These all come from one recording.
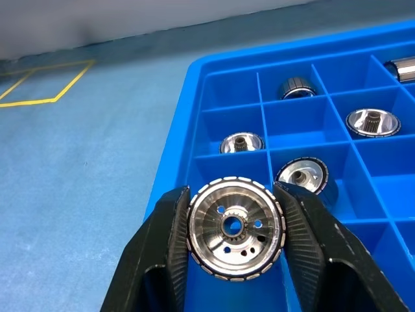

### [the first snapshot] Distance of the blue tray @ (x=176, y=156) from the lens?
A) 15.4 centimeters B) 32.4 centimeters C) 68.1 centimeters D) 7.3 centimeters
A

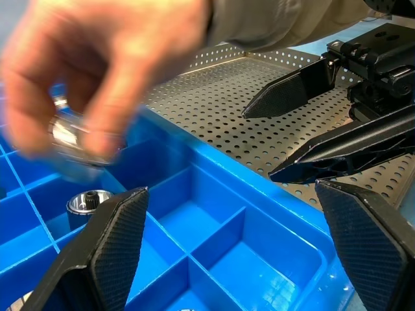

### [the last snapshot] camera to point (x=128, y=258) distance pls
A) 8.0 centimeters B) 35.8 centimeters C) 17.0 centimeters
A

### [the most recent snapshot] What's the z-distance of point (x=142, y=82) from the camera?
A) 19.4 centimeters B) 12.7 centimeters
B

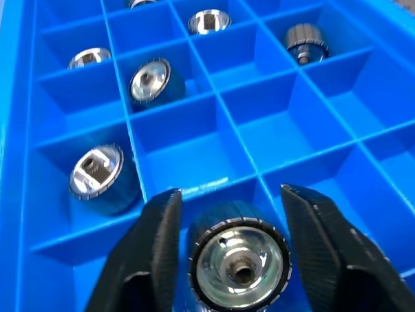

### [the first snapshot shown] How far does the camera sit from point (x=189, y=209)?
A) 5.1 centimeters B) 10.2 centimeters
B

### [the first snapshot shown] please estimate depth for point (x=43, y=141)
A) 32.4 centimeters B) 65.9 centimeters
A

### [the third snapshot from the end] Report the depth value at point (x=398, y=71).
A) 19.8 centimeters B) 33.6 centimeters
A

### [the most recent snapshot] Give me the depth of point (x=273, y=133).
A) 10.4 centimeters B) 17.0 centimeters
B

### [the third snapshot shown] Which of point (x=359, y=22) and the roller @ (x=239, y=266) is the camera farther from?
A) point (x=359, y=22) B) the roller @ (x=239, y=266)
A

